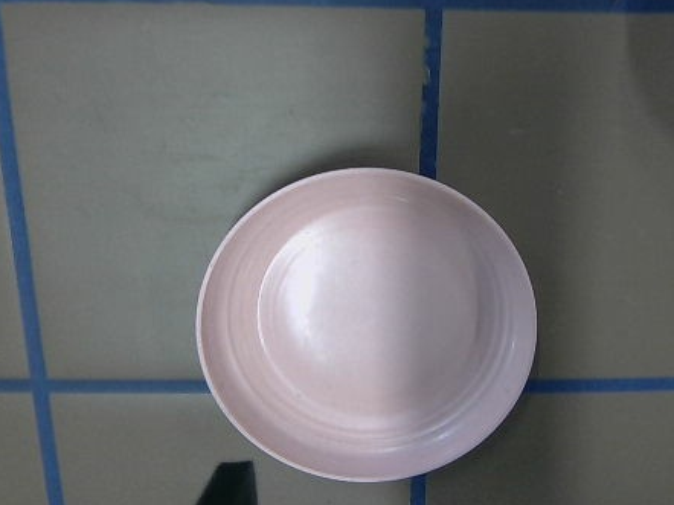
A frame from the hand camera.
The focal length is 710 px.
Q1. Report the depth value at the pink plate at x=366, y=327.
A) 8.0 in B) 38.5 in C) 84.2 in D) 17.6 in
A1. D

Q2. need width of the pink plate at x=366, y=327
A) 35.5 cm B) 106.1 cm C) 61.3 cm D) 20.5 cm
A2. D

